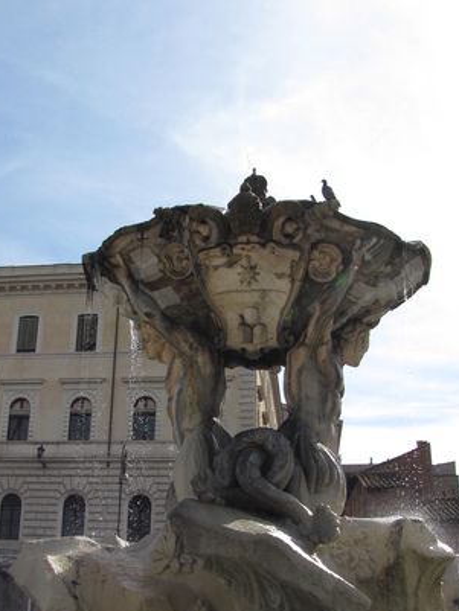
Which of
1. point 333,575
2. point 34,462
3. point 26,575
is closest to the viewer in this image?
point 333,575

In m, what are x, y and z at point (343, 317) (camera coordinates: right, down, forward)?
(0.94, 0.10, 6.74)

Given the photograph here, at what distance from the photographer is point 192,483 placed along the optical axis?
18.7ft

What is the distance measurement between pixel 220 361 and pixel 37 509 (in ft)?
97.2

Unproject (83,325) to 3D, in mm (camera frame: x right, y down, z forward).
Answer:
(-6753, 921, 37741)

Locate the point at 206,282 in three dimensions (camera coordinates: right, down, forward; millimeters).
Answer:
(-176, -173, 6298)

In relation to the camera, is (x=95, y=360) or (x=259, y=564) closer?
(x=259, y=564)

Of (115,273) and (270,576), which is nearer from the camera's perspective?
(270,576)

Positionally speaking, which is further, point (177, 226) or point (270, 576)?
point (177, 226)

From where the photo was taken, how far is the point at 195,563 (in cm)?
484

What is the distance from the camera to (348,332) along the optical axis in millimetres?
6950

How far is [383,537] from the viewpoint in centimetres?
503

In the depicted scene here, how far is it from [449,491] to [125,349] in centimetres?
1958

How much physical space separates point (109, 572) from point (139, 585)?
21 centimetres

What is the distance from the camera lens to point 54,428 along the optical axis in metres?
36.2

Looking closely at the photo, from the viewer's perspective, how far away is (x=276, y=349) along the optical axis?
262 inches

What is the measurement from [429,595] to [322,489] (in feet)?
3.63

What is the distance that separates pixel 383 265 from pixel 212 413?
1.78m

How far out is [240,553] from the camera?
4489mm

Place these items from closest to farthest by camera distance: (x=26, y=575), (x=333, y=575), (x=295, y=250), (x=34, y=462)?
(x=333, y=575), (x=26, y=575), (x=295, y=250), (x=34, y=462)

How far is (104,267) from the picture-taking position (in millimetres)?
6765

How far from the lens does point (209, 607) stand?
488 centimetres

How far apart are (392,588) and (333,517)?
0.62 metres
